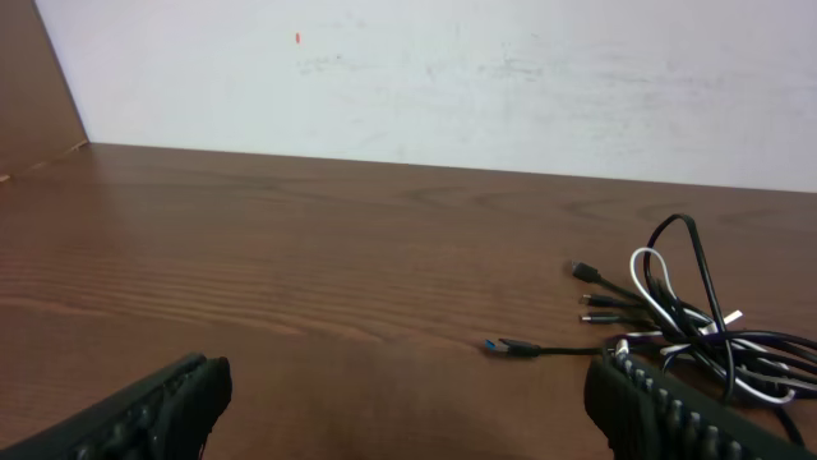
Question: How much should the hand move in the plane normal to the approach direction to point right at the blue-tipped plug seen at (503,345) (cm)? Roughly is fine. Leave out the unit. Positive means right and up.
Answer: (7, -15)

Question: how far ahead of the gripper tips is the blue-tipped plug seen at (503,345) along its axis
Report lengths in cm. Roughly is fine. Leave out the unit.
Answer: 18

